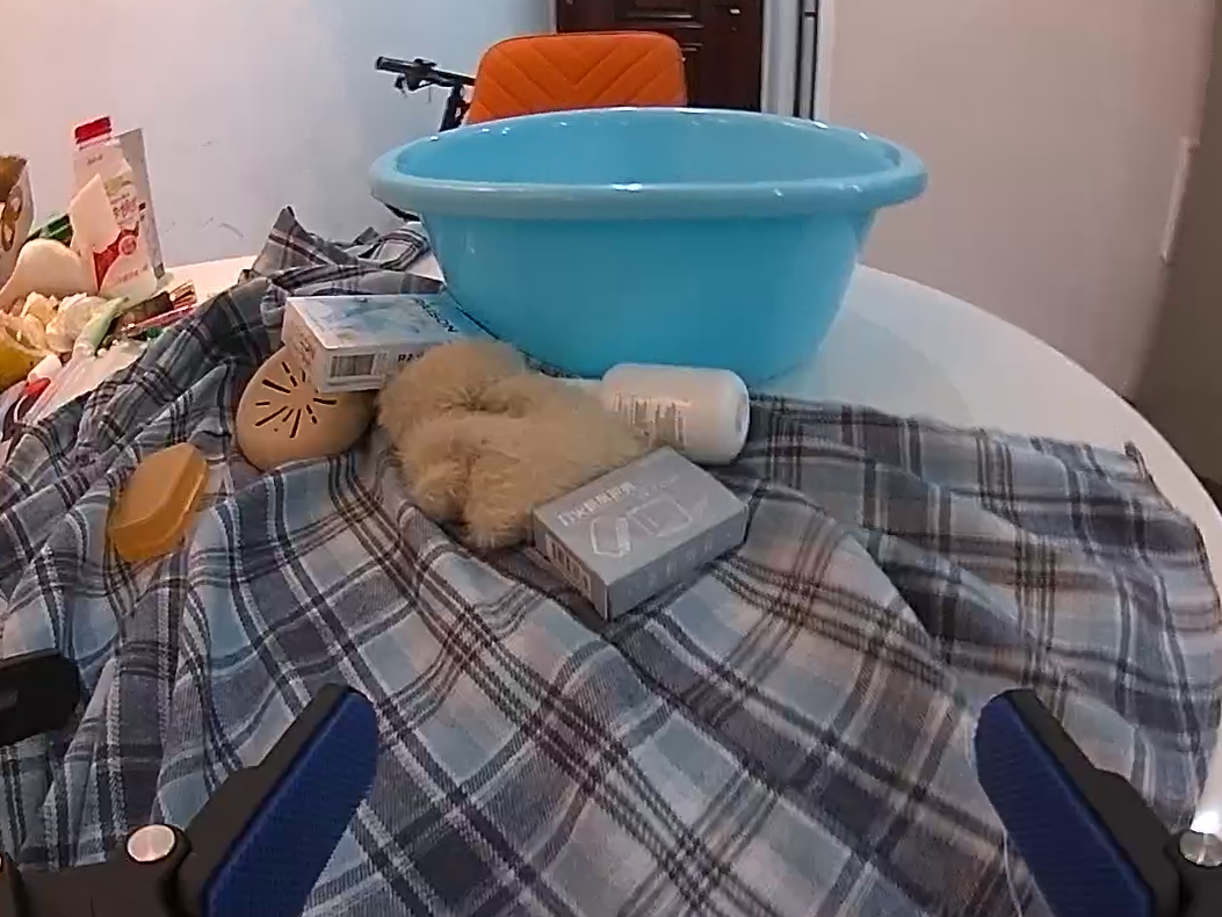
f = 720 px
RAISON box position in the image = x=373, y=337
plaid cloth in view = true
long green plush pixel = no long green plush in this image
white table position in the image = x=1000, y=337
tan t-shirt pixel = can't see any tan t-shirt
